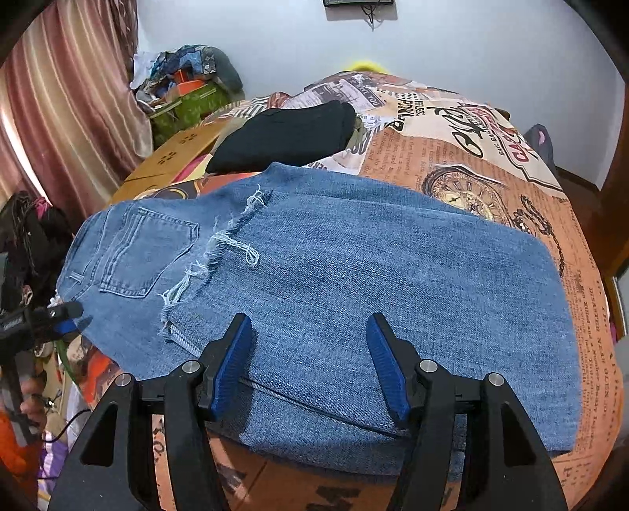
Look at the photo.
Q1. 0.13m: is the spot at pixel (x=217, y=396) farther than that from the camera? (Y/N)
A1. N

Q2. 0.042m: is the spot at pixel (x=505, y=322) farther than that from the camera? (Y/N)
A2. Y

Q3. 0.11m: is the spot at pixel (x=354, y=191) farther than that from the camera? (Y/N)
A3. Y

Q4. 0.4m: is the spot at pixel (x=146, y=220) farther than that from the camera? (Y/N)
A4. N

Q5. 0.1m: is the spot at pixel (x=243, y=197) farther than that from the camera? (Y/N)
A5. Y

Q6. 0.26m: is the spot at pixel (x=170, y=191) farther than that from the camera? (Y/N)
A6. Y

